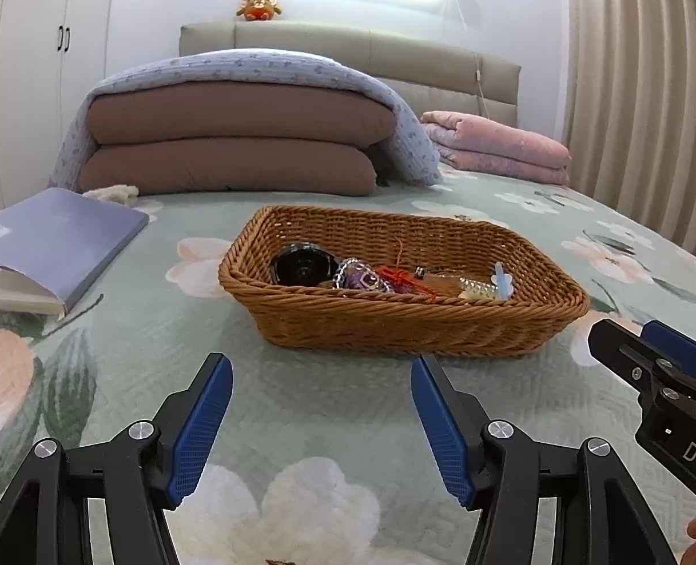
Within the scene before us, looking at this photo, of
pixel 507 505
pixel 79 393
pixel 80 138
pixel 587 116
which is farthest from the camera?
pixel 587 116

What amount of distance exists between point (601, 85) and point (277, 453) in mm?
2336

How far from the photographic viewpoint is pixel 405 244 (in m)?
0.381

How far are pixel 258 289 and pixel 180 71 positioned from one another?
566 mm

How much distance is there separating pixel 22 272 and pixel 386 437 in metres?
0.341

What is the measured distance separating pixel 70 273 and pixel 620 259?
0.879 metres

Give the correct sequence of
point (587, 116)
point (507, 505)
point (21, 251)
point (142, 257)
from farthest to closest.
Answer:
1. point (587, 116)
2. point (142, 257)
3. point (21, 251)
4. point (507, 505)

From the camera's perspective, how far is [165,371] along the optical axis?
0.717 ft

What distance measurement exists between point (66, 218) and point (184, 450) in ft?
1.443

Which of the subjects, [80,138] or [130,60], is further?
[130,60]

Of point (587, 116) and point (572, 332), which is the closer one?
point (572, 332)

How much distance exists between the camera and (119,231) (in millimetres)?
388

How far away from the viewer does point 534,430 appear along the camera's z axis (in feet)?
0.661

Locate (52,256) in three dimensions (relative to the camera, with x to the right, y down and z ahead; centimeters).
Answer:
(-30.7, -2.4, 27.3)

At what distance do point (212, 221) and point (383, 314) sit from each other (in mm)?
373

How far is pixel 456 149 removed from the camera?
1275 millimetres

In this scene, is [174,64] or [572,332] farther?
[174,64]

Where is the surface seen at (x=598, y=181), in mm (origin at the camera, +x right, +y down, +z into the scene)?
(1485, -569, 1632)

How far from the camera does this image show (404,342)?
254mm

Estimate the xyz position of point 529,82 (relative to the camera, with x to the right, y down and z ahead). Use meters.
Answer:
(1.207, -1.276, 1.809)

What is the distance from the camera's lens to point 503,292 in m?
0.288

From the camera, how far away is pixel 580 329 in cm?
31.6

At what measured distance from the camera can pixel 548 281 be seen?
0.291 metres
